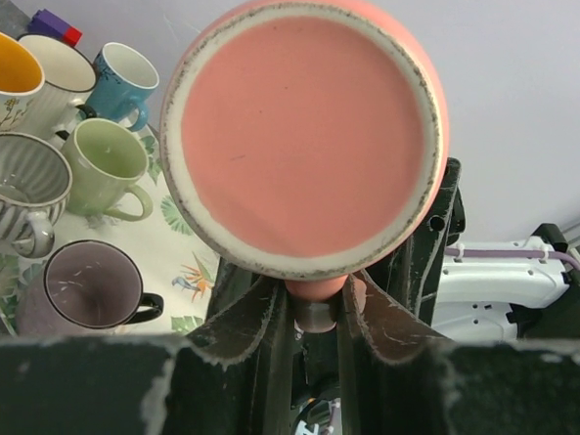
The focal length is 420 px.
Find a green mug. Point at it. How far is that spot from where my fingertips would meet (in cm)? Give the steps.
Where the fingertips would meet: pixel (315, 254), depth: about 14.9 cm
Green mug: pixel (102, 151), depth: about 52.3 cm
Ahead = object depth - fingertip depth = 52.3 - 14.9 = 37.4 cm
Right of the fingertips: about -27.0 cm
Down from the fingertips: about -8.1 cm
Total distance = sqrt(ahead^2 + right^2 + down^2) = sqrt(37.4^2 + (-27.0)^2 + (-8.1)^2) = 46.8 cm
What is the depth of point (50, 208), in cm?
40.6
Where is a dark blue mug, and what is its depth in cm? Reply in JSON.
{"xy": [128, 75], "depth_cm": 58.4}
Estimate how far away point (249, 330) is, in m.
0.08
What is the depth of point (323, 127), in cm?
8.2
